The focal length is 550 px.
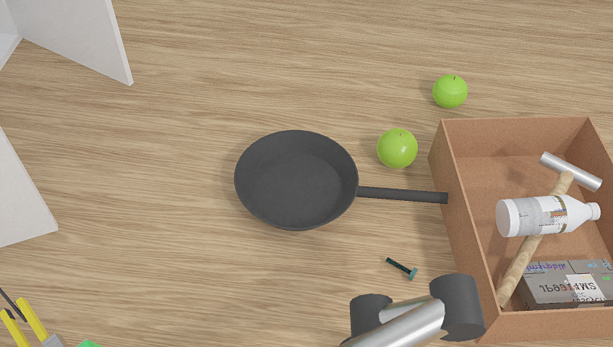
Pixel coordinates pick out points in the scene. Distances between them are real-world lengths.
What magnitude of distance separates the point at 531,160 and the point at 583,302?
350mm

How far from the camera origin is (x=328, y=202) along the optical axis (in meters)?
1.07

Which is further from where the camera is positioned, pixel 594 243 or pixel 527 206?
pixel 594 243

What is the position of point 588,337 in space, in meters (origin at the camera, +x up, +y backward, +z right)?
(-0.277, -0.931, 0.475)

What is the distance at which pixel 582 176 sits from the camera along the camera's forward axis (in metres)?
1.00

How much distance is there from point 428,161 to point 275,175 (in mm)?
322

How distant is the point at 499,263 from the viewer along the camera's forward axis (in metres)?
1.01

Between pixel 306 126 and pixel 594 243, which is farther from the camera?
pixel 306 126

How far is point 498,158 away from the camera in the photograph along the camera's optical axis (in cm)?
116.3

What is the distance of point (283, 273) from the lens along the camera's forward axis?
982mm

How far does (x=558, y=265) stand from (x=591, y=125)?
0.984ft

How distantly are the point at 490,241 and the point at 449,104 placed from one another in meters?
0.33

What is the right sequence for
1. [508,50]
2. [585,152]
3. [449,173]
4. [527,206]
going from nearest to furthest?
[527,206] < [449,173] < [585,152] < [508,50]

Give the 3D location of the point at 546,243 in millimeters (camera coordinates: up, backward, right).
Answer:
(-133, -1039, 453)

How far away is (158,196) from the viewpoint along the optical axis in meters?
1.07

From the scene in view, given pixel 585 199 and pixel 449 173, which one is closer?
pixel 449 173

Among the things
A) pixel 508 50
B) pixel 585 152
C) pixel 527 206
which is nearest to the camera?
pixel 527 206

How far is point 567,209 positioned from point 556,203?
0.02 meters

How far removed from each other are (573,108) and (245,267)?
0.84 metres

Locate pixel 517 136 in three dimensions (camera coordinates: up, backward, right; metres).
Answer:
(0.074, -1.119, 0.427)

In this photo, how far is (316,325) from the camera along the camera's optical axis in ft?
3.04

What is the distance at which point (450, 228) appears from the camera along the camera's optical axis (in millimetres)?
1027

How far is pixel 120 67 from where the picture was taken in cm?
121.2
